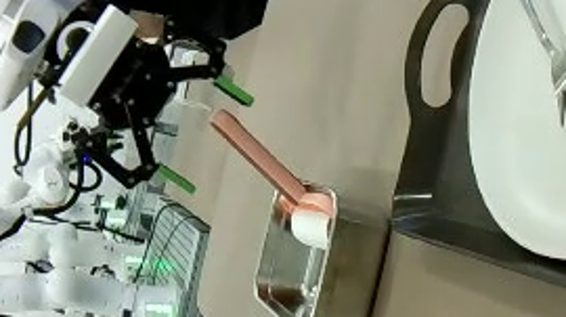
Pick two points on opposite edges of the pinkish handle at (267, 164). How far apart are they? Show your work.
Real size: about 10.7 cm
Edge pixels: (215, 114), (301, 197)
Apparent size = sqrt((301 - 215)^2 + (197 - 114)^2) = 120 px
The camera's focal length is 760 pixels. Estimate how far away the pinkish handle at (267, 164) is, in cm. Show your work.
Depth = focal length * real size / apparent size = 760 * 10.7 / 120 = 67.8 cm
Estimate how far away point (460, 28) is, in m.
0.619
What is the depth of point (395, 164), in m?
0.669
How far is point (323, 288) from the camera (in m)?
0.606
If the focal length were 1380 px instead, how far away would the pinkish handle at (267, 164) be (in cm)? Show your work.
Depth = focal length * real size / apparent size = 1380 * 10.7 / 120 = 123.0 cm
